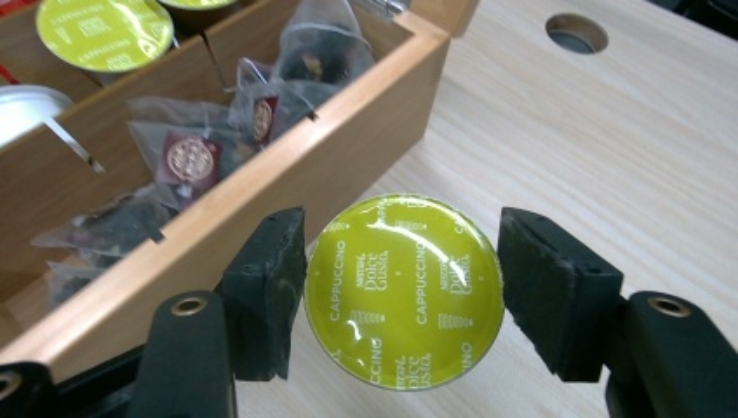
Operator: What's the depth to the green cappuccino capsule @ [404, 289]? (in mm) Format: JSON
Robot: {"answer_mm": 84}
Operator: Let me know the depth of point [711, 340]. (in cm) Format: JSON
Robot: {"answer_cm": 5.4}
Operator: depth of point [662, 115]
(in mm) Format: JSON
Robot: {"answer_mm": 262}
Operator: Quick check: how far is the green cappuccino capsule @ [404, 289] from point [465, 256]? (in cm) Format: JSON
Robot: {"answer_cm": 1.6}
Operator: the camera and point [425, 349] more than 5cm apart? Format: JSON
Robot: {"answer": true}
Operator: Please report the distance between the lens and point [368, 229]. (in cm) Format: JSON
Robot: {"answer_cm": 9.0}
